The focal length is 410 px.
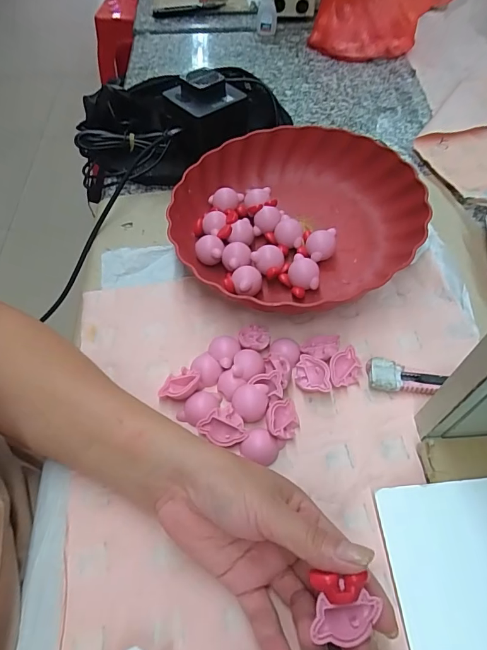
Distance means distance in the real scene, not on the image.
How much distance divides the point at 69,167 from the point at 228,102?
0.757 ft

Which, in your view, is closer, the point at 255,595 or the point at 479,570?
the point at 255,595

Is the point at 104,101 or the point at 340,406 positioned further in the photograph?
the point at 104,101

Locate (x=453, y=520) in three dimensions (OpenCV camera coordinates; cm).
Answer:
(15.1, 14.1, 29.5)

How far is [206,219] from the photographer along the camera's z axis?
17.14 inches

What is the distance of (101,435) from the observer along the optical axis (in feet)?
0.891

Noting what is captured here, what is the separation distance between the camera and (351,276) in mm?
407

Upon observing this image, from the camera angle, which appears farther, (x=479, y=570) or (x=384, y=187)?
(x=384, y=187)

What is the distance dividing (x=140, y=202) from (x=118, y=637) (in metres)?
0.421

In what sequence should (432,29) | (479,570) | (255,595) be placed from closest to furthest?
(255,595)
(479,570)
(432,29)

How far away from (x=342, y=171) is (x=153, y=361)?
0.308m

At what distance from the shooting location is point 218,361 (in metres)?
0.347

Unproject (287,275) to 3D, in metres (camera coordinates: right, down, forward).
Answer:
(0.042, -0.048, 0.397)

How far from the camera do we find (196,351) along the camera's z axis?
0.366m

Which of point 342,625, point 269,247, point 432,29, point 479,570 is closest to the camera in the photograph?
point 342,625

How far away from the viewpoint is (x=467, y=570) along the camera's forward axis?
0.975ft

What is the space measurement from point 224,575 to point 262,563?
0.079ft

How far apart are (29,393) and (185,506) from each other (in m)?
0.132

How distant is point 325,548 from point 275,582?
6.0cm

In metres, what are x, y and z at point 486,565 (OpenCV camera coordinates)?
(0.174, 0.172, 0.294)

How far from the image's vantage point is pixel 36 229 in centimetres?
65.8

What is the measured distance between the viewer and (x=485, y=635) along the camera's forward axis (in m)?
0.290

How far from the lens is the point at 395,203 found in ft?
1.425
